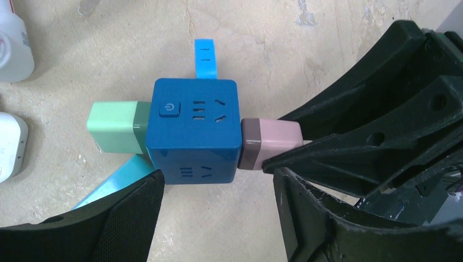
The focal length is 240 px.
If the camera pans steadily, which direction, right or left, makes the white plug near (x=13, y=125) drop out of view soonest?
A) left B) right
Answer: B
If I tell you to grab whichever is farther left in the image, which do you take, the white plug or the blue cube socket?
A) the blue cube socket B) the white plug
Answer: B
